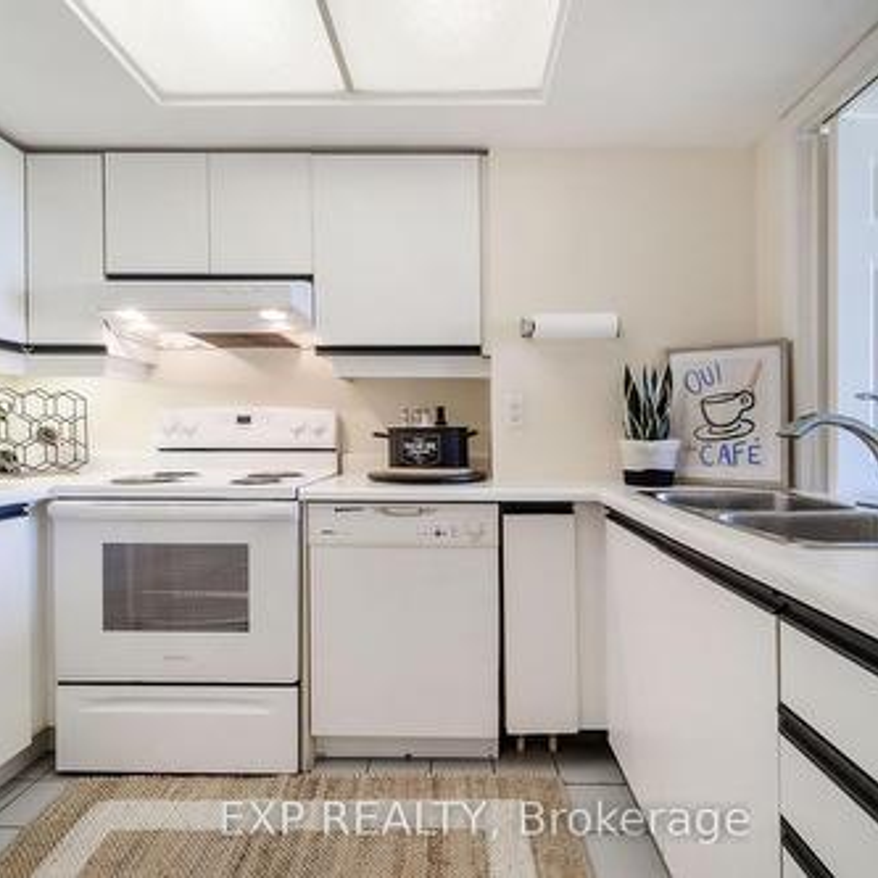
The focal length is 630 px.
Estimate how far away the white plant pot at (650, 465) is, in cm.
209.8
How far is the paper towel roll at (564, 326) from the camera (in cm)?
218.2
